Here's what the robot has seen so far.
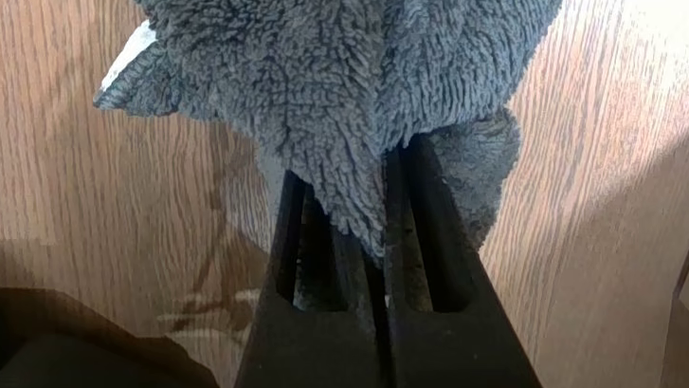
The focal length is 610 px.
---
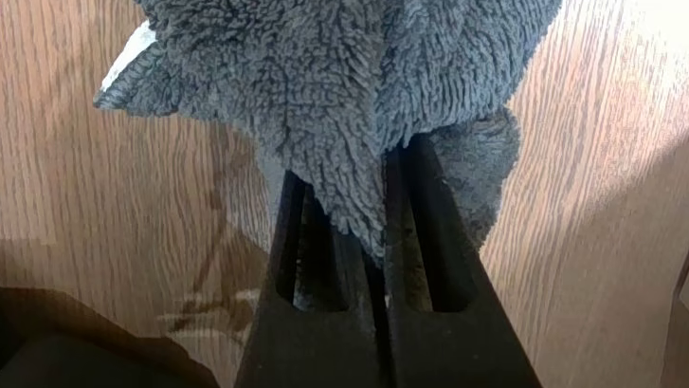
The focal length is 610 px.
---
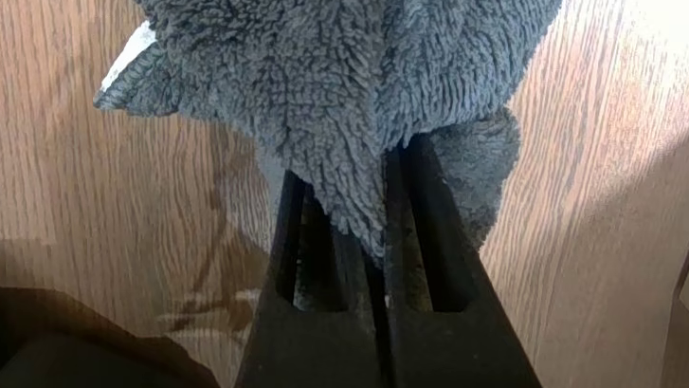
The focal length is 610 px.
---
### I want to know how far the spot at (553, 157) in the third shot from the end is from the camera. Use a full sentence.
Measured from the camera, the spot at (553, 157) in the third shot from the end is 541 mm away.

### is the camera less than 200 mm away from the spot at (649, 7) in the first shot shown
nope

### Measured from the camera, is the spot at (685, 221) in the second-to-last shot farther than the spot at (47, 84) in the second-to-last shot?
yep

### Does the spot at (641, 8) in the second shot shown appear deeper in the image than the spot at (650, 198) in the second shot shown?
nope

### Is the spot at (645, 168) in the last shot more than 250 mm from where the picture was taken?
yep

